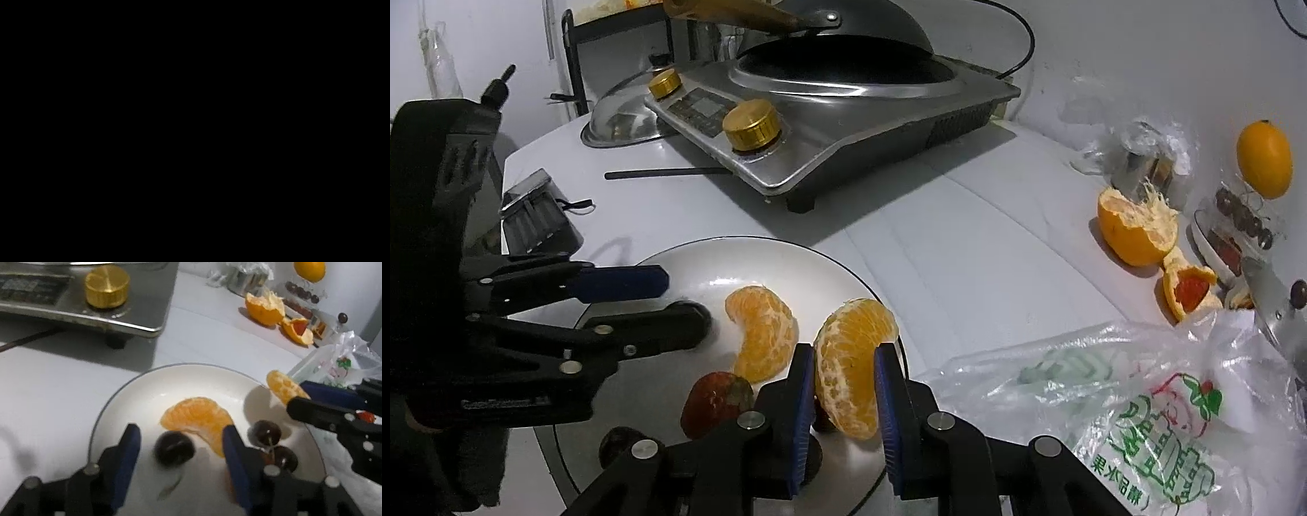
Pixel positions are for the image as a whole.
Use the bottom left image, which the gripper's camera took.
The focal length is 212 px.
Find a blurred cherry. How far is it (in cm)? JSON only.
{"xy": [174, 448], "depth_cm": 12.8}
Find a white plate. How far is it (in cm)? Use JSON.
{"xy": [147, 403], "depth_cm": 16.4}
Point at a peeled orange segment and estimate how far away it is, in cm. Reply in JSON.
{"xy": [198, 420], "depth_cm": 15.9}
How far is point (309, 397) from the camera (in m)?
0.15
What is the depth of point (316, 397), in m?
0.15
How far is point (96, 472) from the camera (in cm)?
7.5
